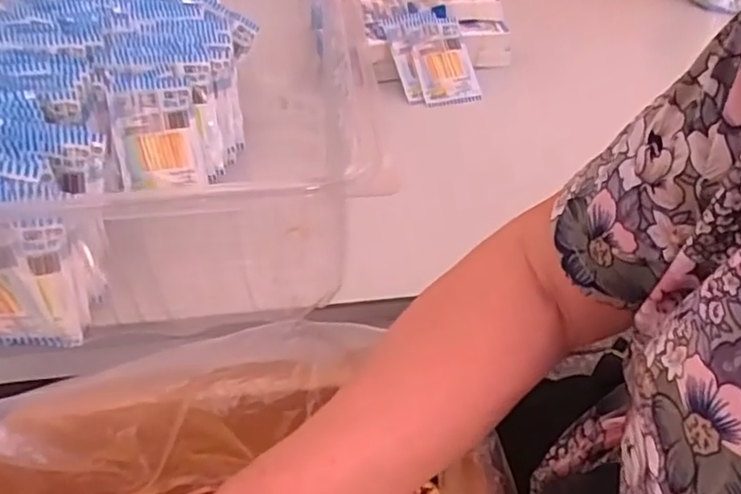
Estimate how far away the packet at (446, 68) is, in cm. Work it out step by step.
Opposite edges: (433, 20), (455, 103)
True span: about 9.8 cm
Span in the image = sqrt((455 - 433)^2 + (103 - 20)^2) = 86 px
Focal length: about 640 px
Distance = focal length * true span / span in the image = 640 * 9.8 / 86 = 72.9 cm
